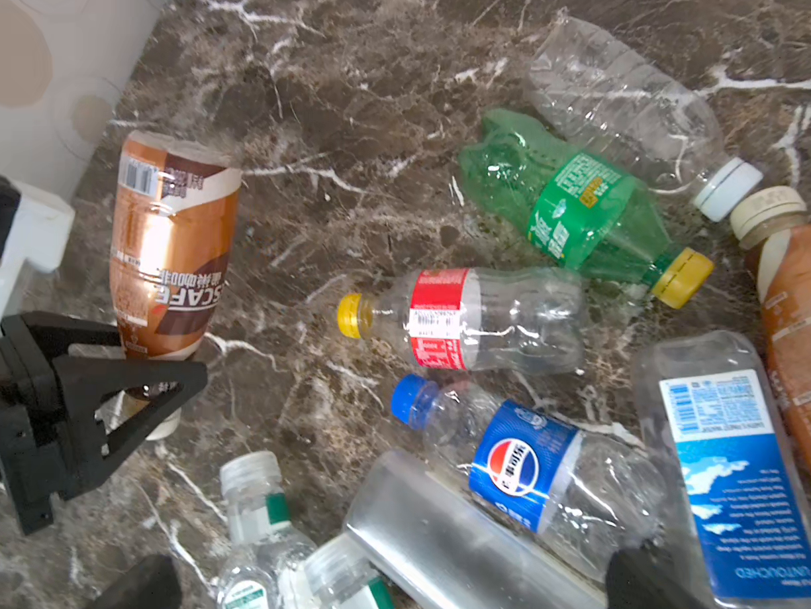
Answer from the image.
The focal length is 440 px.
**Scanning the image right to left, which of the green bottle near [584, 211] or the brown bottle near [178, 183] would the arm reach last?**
the brown bottle

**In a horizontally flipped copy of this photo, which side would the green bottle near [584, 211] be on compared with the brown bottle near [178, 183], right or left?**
left

